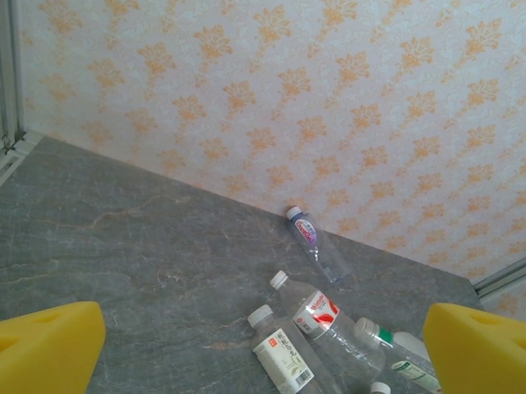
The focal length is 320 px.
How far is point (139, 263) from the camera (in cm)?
51.3
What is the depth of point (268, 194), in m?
0.703
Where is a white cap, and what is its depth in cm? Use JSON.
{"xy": [264, 311], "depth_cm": 50.6}
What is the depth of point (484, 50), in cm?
48.4
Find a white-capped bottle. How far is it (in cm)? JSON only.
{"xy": [289, 360], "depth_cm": 46.4}
